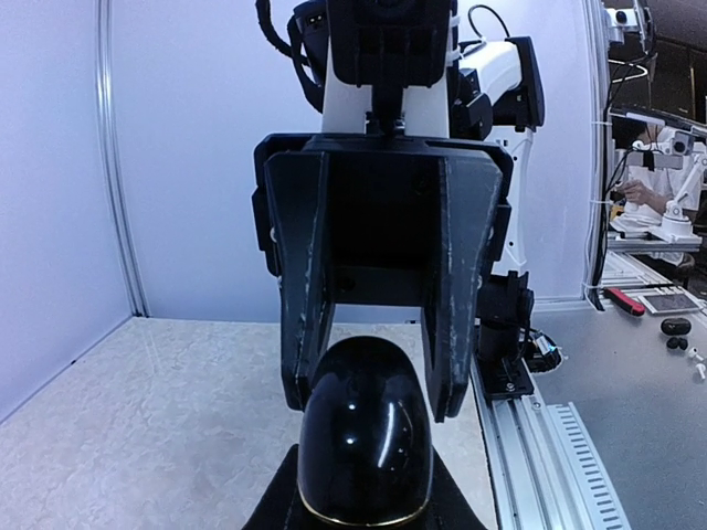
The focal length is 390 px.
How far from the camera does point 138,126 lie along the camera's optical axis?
0.733 metres

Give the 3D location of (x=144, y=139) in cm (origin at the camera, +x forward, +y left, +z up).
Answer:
(74.2, 46.2, 27.7)

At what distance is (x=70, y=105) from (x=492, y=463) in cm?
95.0

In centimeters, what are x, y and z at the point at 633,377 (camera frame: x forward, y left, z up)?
(45.5, -40.9, -16.3)

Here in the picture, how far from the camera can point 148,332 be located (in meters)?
0.721

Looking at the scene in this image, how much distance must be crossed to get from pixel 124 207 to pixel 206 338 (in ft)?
1.275

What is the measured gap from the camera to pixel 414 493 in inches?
2.41

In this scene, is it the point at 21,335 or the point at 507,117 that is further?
the point at 21,335

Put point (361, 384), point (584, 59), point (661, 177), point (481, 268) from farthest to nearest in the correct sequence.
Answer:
point (661, 177) > point (584, 59) > point (481, 268) > point (361, 384)

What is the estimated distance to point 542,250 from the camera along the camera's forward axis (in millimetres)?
716

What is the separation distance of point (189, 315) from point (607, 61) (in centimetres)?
104.9

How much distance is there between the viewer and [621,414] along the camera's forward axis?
39.2 centimetres

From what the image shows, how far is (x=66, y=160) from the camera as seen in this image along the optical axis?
24.54 inches

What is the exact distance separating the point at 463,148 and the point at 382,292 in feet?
0.209

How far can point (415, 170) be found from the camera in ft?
0.423

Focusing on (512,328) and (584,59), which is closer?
(512,328)

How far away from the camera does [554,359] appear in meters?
0.536

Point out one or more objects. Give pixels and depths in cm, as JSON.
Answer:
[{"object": "charging case", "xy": [365, 442], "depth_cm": 6.3}]
